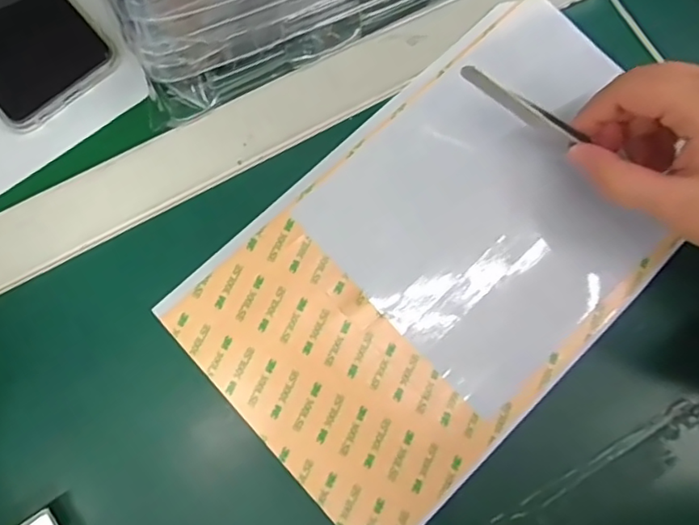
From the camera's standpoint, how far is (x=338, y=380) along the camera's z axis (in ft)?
1.007

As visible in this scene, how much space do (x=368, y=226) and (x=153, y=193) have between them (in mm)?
140

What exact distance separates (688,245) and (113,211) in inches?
11.64

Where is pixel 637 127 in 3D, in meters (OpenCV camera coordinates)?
(0.151, -0.074, 0.333)

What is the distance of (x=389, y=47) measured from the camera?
13.57 inches

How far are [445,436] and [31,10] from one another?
335 mm

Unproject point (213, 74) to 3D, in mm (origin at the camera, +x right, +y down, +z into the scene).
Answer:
(-75, -103, 299)

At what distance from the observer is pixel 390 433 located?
307mm

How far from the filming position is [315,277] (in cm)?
31.4

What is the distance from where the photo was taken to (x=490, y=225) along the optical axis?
0.368 m

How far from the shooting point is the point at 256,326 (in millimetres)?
303

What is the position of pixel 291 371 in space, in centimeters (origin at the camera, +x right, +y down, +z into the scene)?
(-3.2, 5.6, 30.4)

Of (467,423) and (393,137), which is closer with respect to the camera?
(467,423)

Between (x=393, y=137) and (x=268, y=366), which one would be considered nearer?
(x=268, y=366)

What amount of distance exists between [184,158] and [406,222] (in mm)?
147

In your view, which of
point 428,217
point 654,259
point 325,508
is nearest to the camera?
point 325,508

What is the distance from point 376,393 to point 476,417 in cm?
5.1

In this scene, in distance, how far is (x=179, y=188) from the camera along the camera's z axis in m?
0.311

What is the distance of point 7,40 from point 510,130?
0.978 feet

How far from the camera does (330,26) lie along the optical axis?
322 mm

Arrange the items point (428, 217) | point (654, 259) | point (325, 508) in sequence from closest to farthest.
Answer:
point (325, 508) < point (654, 259) < point (428, 217)

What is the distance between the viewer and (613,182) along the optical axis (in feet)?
1.033

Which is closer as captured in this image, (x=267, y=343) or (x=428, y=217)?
(x=267, y=343)
